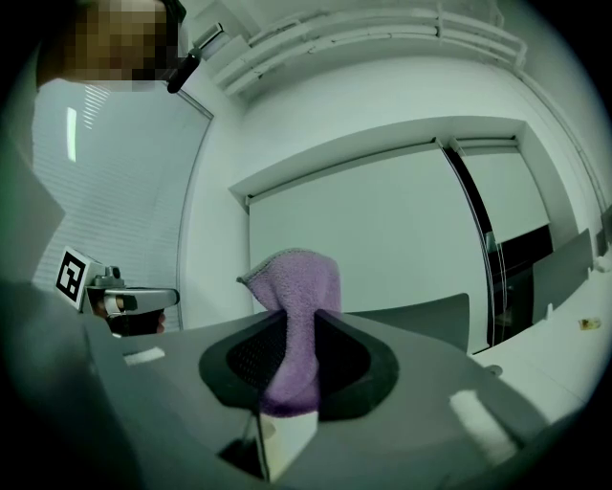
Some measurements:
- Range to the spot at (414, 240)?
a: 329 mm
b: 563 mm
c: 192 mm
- b
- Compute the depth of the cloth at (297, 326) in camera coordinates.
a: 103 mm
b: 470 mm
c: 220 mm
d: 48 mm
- a
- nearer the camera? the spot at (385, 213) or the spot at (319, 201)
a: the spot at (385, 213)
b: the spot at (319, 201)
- a
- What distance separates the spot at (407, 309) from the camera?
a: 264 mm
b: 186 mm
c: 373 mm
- c
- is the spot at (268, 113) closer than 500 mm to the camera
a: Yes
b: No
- b
